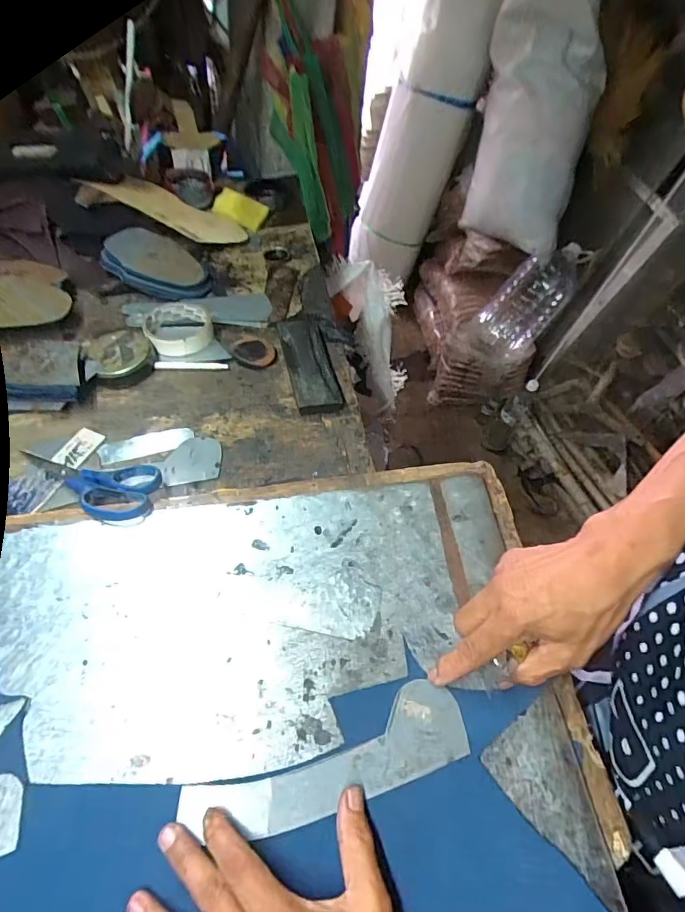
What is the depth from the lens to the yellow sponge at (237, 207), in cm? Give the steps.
Edge pixels: (216, 196), (265, 223)
Physical span across the line of sight ≈ 9.5 cm
Span in the image = sqrt((265 - 216)^2 + (223 - 196)^2) = 56 px
Focal length ≈ 490 px
Distance = focal length * physical span / span in the image = 490 * 9.5 / 56 = 83.1 cm
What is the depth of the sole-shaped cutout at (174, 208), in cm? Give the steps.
Edge pixels: (82, 182), (248, 239)
Physical span across the line of sight ≈ 27.9 cm
Span in the image = sqrt((248 - 82)^2 + (239 - 182)^2) = 176 px
Distance = focal length * physical span / span in the image = 490 * 27.9 / 176 = 77.7 cm
